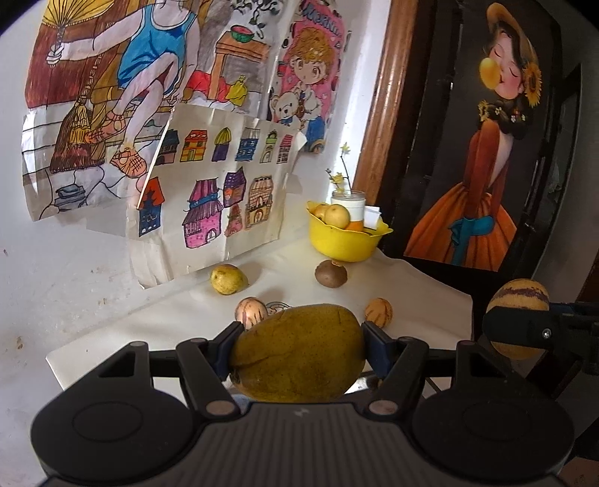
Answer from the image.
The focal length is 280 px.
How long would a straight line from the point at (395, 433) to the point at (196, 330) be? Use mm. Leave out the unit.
373
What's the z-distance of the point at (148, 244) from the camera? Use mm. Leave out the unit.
351
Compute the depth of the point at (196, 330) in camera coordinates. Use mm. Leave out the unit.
373
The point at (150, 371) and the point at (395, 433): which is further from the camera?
point at (150, 371)
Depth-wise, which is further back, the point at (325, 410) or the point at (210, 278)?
point at (210, 278)
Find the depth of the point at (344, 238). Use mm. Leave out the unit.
606
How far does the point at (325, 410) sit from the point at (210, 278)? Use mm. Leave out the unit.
414
